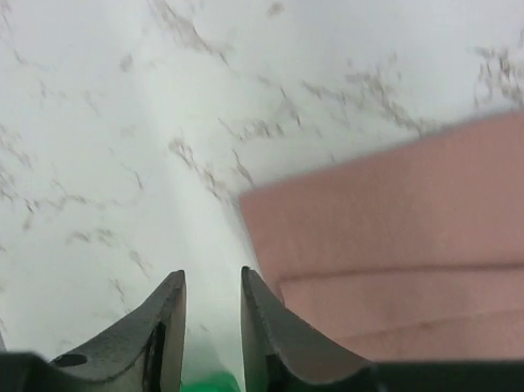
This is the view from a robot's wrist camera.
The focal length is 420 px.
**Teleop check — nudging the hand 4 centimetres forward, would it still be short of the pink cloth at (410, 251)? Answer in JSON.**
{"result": true}

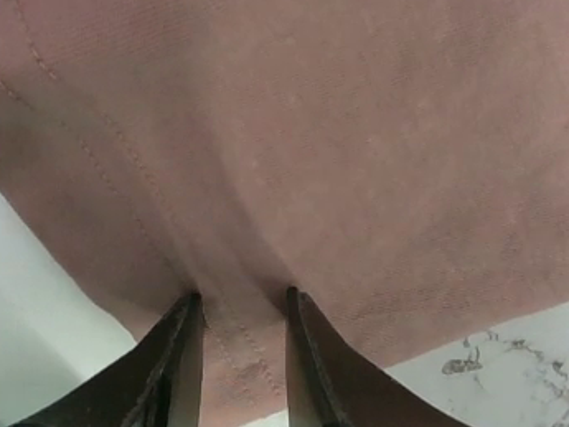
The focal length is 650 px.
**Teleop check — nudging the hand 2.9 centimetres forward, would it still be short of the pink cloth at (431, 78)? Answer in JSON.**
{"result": false}

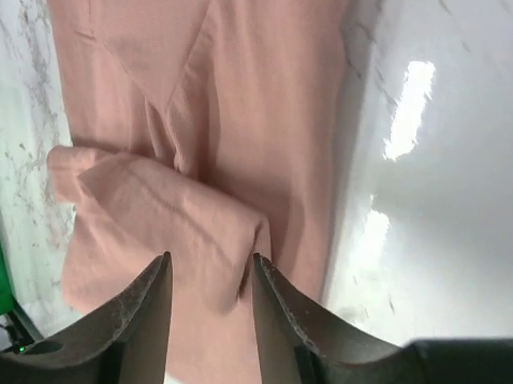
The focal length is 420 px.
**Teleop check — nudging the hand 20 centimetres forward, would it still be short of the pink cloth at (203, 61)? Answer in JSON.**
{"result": false}

